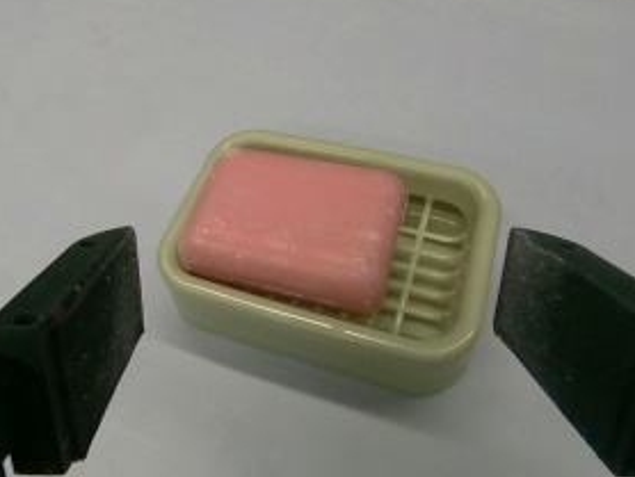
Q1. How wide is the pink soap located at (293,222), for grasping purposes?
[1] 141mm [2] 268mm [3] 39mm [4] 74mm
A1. 4

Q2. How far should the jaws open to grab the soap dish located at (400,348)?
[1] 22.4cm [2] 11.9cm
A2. 2

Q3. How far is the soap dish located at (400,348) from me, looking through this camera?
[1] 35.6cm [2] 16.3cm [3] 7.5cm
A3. 2

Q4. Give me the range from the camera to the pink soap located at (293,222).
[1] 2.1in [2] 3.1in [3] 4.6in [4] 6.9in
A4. 4

